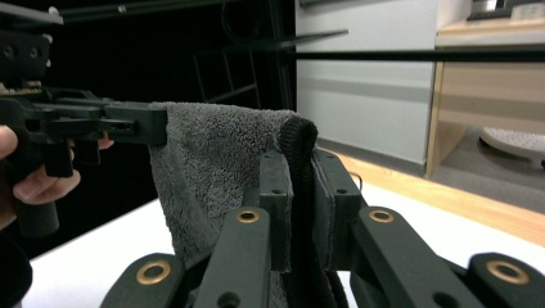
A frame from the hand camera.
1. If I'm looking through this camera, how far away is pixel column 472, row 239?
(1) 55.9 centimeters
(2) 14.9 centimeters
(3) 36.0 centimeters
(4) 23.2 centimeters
3
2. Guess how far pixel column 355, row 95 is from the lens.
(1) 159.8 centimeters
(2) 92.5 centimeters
1
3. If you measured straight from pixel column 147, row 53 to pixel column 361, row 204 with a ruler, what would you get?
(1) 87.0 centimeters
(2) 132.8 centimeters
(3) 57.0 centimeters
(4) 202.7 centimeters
2
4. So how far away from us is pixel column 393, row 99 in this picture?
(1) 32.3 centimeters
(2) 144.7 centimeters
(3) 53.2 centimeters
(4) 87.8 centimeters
2
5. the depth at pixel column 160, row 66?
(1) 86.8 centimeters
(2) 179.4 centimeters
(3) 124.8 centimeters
3
